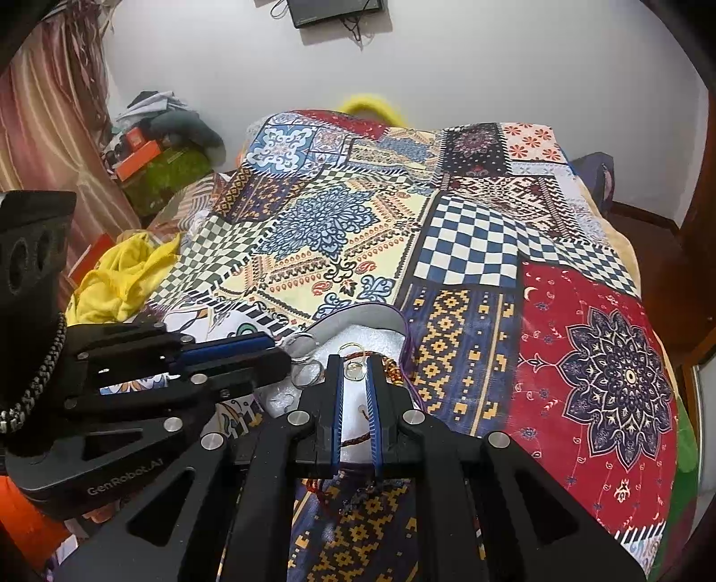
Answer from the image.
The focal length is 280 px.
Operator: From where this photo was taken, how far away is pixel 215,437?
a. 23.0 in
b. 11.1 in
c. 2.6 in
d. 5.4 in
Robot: c
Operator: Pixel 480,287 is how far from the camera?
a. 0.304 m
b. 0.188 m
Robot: b
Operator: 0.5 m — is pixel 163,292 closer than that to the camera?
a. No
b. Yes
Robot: b
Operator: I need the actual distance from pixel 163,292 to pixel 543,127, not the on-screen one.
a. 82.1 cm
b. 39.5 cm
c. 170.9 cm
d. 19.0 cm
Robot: a
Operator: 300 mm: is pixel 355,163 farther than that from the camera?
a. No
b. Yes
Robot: b
